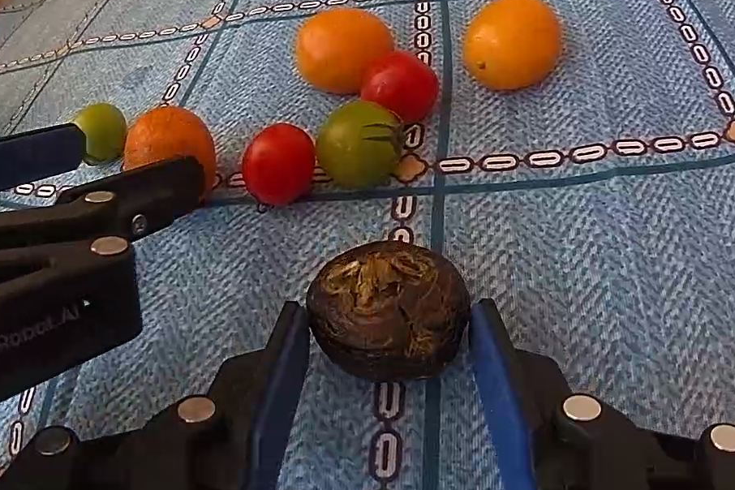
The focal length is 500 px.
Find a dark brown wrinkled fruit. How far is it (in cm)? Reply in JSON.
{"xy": [388, 301], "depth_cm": 11.3}
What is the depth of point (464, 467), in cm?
10.8
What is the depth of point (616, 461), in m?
0.060
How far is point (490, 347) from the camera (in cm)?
9.6
